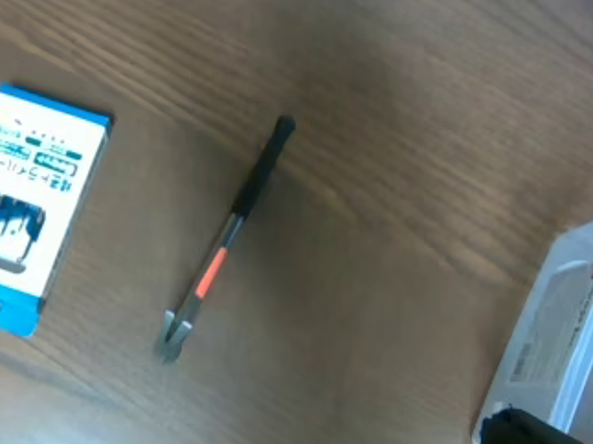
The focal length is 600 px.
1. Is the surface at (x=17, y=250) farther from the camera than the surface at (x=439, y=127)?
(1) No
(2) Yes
(1)
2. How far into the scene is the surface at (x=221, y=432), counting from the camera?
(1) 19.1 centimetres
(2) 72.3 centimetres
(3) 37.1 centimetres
(3)
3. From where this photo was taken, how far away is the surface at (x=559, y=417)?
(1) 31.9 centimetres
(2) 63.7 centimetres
(1)
